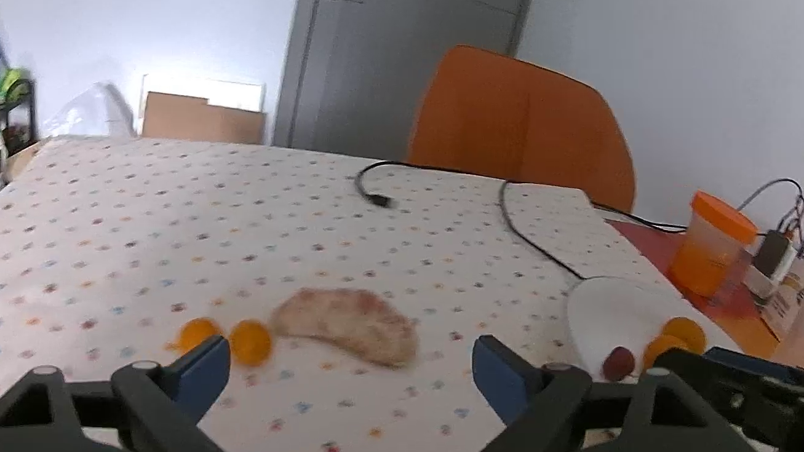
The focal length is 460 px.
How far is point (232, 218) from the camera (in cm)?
37.3
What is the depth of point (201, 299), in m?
0.280
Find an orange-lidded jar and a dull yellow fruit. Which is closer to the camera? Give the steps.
Orange-lidded jar: at (718, 232), depth ≈ 41.8 cm
Dull yellow fruit: at (250, 340), depth ≈ 23.8 cm
Compare the depths: 23.8 < 41.8
Closer to the camera: dull yellow fruit
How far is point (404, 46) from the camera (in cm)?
163.9
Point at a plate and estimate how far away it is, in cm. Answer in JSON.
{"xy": [609, 312], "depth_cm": 32.4}
